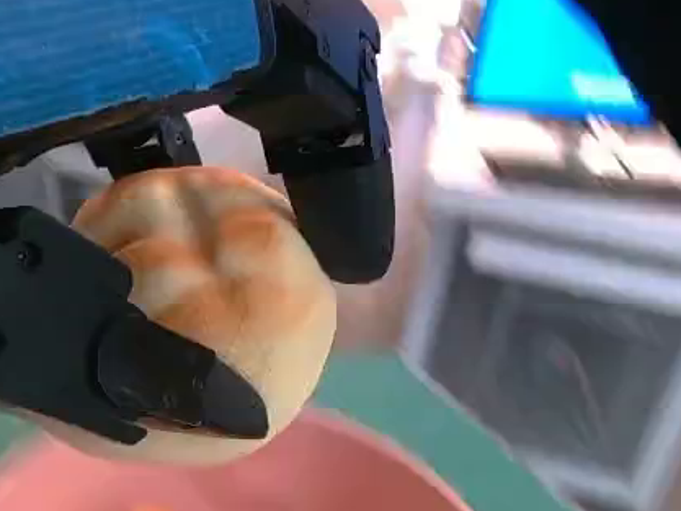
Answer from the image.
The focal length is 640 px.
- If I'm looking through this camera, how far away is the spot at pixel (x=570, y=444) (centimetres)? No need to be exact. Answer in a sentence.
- The distance from the camera to the spot at pixel (x=570, y=444) is 129cm.
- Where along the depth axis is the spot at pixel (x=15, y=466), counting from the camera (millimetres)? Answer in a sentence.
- Seen from the camera, the spot at pixel (x=15, y=466) lies at a depth of 229mm.
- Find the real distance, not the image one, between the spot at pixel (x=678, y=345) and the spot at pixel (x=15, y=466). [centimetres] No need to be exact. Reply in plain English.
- Straight-line distance, the spot at pixel (x=678, y=345) to the spot at pixel (x=15, y=466): 118cm.
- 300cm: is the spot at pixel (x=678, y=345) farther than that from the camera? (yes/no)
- No.
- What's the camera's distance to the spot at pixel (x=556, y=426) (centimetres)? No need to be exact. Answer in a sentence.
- The spot at pixel (x=556, y=426) lies at roughly 128cm from the camera.
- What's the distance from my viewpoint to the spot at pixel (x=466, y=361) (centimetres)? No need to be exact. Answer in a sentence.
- Measured from the camera, the spot at pixel (x=466, y=361) is 122cm away.
